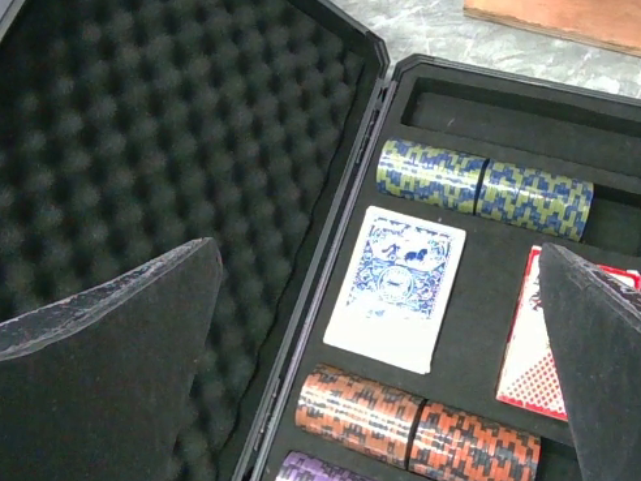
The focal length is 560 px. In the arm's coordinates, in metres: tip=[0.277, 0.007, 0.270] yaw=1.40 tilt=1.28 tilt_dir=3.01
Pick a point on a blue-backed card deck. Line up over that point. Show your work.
Blue-backed card deck: pixel (395, 290)
Spot straight below the gripper: (425, 345)
Gap right in the picture: about -0.018 m
Gap up in the picture: about 0.033 m
Picture right, in the arm's axes = (cos(yaw), sin(yaw)) = (cos(1.40), sin(1.40)) = (0.170, 0.985)
Picture up, in the arm's axes = (-sin(yaw), cos(yaw)) = (-0.985, 0.170)
Move = gap right * picture right + gap up * picture up = -0.018 * (0.170, 0.985) + 0.033 * (-0.985, 0.170) = (-0.036, -0.012) m
Target = tip + move = (0.277, 0.007) + (-0.036, -0.012) = (0.241, -0.005) m
Length of the move = sqrt((-0.036)^2 + (-0.012)^2) = 0.038 m
Already lined up (within 0.02 m)? 0.038 >= 0.02, so no
